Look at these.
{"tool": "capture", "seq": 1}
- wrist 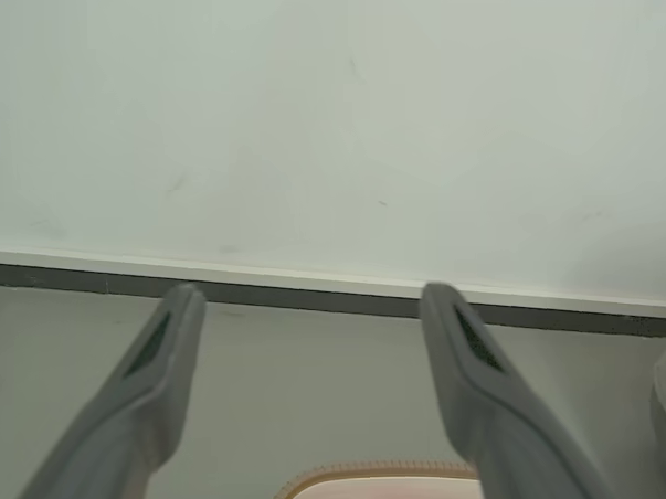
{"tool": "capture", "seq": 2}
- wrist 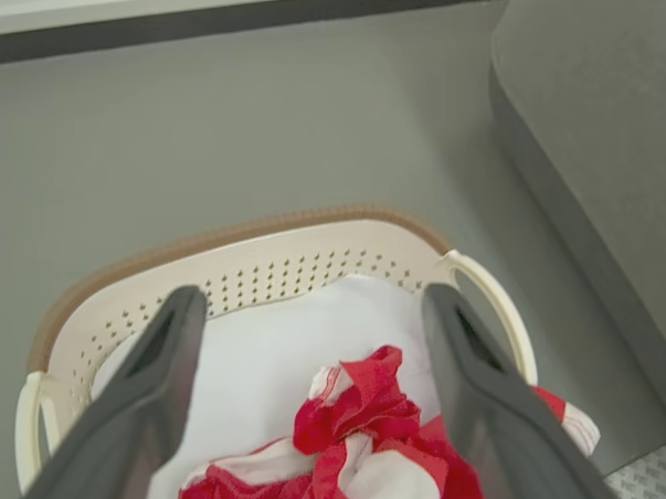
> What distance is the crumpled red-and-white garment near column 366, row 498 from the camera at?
11.9 in
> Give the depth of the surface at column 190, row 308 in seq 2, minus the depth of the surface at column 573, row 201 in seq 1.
-26.5 in
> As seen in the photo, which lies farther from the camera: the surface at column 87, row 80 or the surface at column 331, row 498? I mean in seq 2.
the surface at column 87, row 80
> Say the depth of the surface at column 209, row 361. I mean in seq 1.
28.8 in
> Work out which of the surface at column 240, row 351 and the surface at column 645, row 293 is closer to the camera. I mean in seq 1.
the surface at column 240, row 351
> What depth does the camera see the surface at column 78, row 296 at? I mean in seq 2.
13.0 in
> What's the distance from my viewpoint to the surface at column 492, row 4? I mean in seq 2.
31.7 in
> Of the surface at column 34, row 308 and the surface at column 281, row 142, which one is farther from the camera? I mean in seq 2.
the surface at column 281, row 142
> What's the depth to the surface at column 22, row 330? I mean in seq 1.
28.4 in
